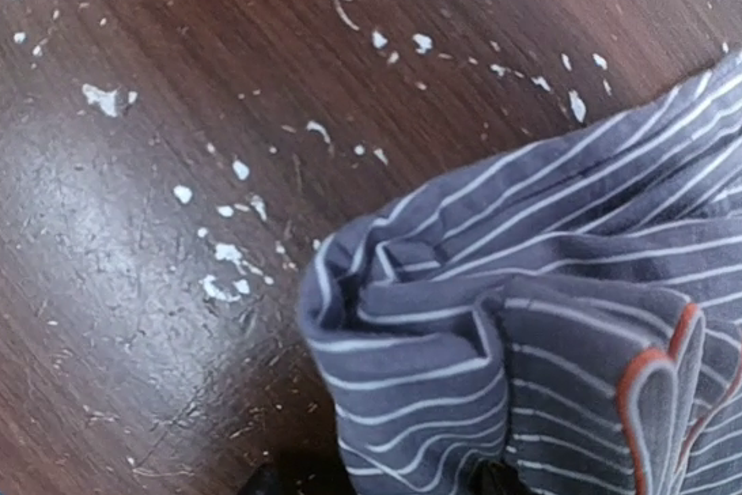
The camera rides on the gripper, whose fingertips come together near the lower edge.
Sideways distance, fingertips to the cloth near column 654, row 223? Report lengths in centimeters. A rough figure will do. right 6 centimetres
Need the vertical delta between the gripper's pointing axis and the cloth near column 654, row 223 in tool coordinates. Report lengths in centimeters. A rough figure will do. up 5 centimetres
